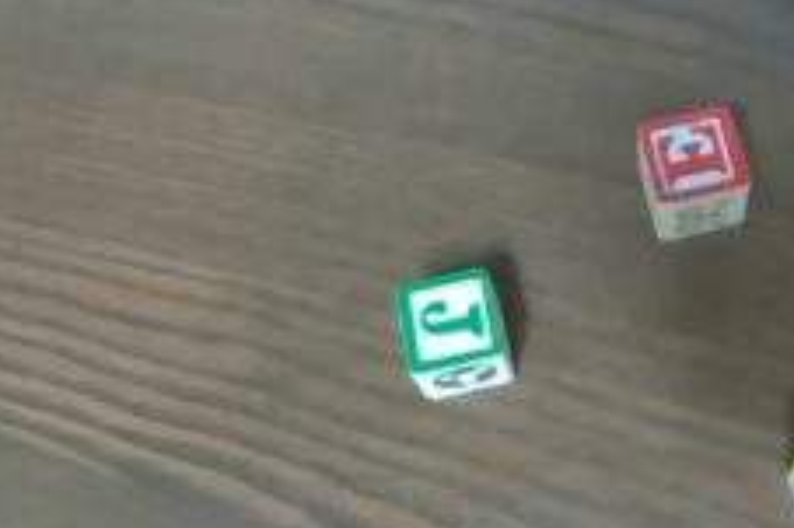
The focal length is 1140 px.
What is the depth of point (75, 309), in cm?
41.3
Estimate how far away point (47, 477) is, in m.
0.39
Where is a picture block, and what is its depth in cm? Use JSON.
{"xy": [690, 141], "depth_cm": 36.5}
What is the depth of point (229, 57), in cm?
44.1
